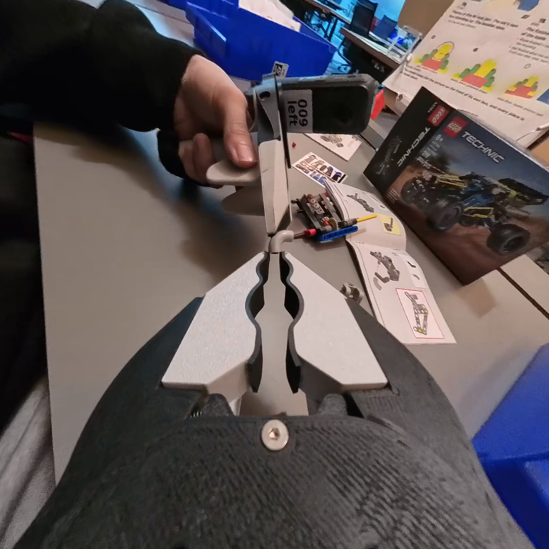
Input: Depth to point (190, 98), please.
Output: About 19.8 cm.
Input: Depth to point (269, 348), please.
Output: About 18.0 cm.
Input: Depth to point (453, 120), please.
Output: About 30.2 cm.
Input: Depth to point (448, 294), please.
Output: About 30.8 cm.
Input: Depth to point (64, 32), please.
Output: About 19.3 cm.
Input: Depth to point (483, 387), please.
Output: About 23.3 cm.
